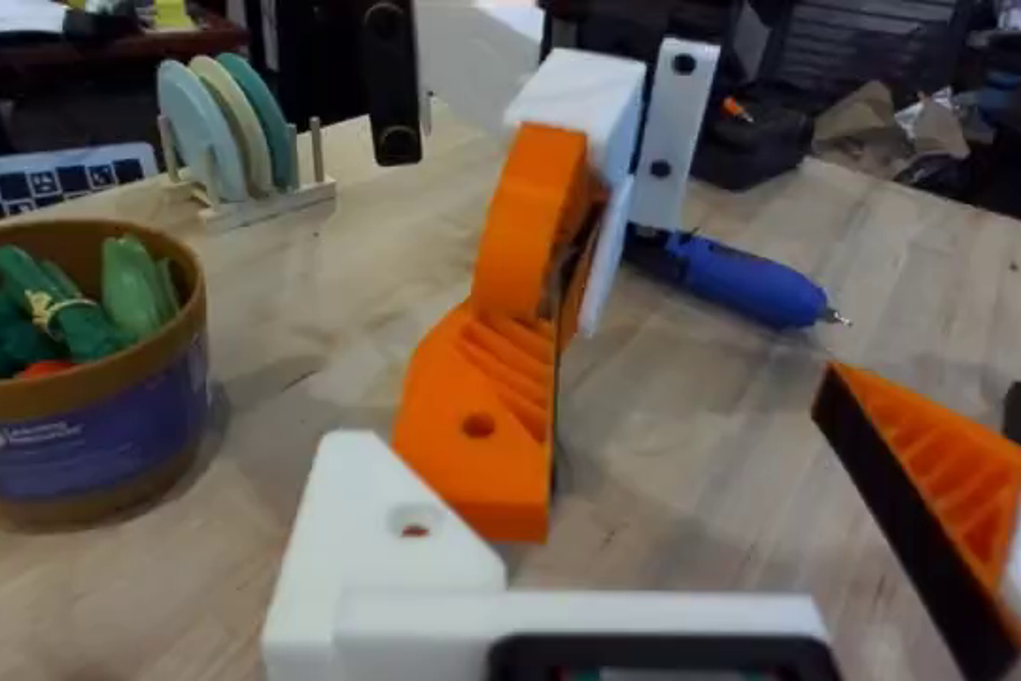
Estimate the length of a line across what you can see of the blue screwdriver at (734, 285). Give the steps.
True size ≈ 4.2 cm
Edges: (727, 304), (748, 254)
Size in pixels = √((748 − 727)² + (304 − 254)²) = 54 px
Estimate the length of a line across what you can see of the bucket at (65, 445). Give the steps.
True size ≈ 15.5 cm
Edges: (55, 222), (55, 524)
Size in pixels = 524 − 222 = 302 px
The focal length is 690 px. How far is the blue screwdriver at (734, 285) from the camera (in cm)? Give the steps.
Distance from the camera = focal length × true size / size in pixels = 690 × 4.2 / 54 = 53.7 cm
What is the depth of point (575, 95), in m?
0.197
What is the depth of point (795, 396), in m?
0.477
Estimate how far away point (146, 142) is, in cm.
143.3
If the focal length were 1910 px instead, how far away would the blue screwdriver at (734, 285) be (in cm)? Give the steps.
Distance from the camera = focal length × true size / size in pixels = 1910 × 4.2 / 54 = 148.6 cm
